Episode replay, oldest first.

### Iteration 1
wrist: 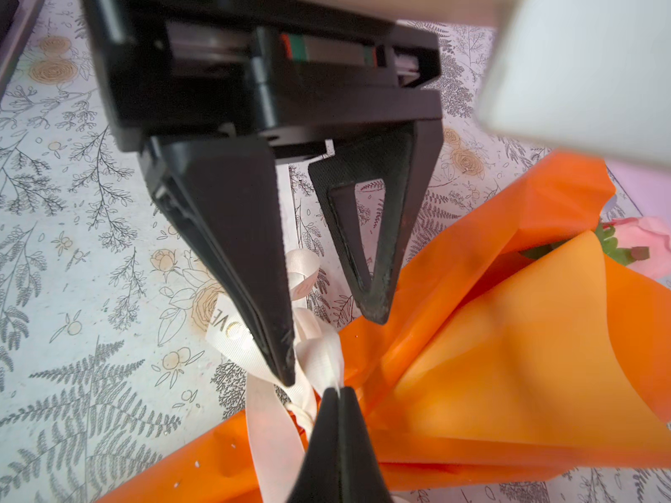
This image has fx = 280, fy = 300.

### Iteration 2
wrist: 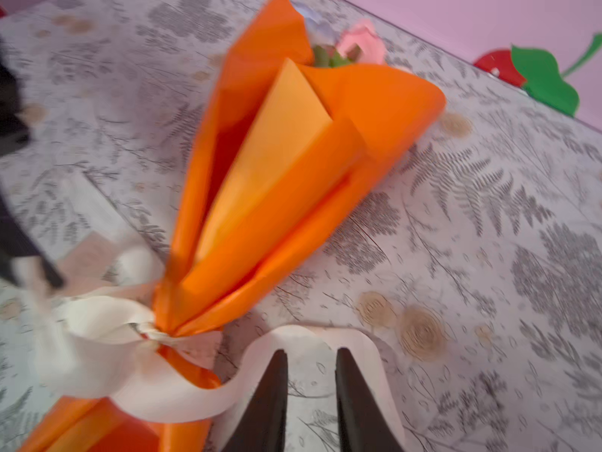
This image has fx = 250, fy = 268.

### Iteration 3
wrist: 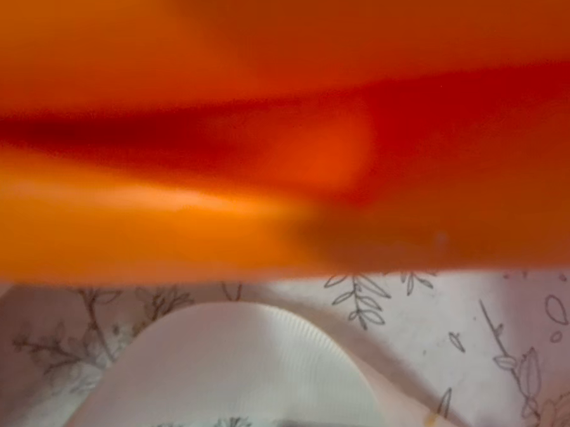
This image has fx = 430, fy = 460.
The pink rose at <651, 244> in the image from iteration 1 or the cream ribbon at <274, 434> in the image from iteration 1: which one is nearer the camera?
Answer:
the cream ribbon

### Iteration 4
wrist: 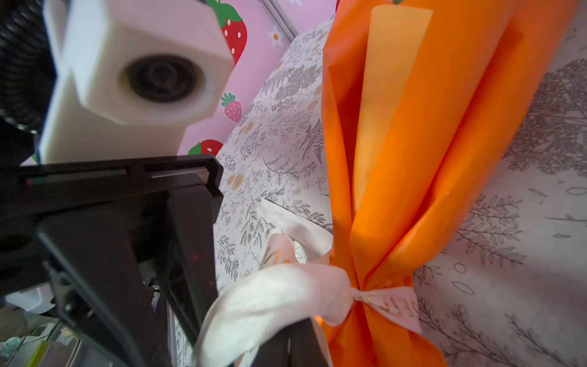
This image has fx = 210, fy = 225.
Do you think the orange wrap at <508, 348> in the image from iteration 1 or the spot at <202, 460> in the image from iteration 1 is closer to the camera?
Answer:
the spot at <202, 460> in the image from iteration 1

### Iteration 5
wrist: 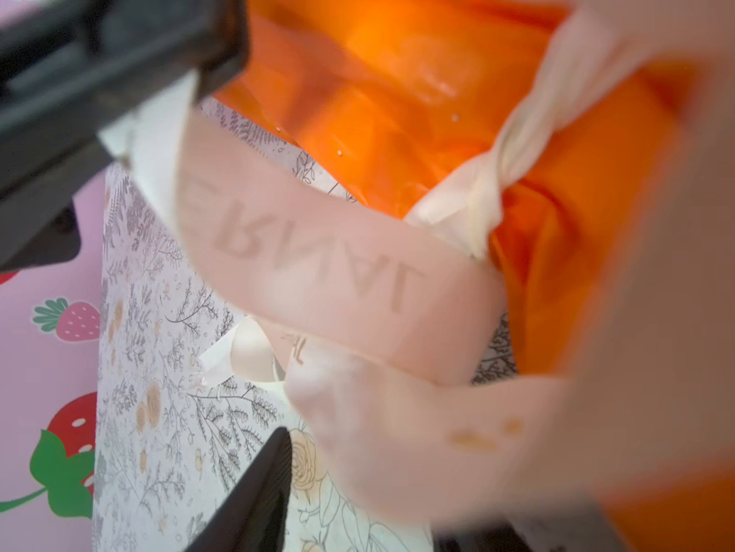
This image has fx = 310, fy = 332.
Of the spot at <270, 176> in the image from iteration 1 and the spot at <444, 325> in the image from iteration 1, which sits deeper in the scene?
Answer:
the spot at <444, 325> in the image from iteration 1
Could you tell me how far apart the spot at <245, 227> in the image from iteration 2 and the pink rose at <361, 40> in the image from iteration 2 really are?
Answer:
around 22.1 centimetres
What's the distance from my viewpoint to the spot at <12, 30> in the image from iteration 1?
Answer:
around 29.2 centimetres
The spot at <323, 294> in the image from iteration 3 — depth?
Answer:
around 10.0 centimetres
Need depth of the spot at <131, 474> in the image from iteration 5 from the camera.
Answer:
around 31.7 centimetres
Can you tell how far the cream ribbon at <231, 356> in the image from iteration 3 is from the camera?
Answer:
around 9.9 centimetres
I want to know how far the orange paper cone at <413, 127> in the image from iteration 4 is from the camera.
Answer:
around 9.1 centimetres
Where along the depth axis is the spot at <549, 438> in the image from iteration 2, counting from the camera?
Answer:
around 17.6 centimetres
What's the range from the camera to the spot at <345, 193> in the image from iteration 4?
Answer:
around 14.0 centimetres
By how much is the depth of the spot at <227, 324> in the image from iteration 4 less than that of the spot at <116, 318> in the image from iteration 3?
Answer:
2.6 centimetres
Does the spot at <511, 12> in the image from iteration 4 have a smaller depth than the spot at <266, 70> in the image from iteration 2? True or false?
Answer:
true
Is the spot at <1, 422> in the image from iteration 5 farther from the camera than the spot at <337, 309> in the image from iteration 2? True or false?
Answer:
true
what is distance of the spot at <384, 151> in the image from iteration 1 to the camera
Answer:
around 10.2 centimetres
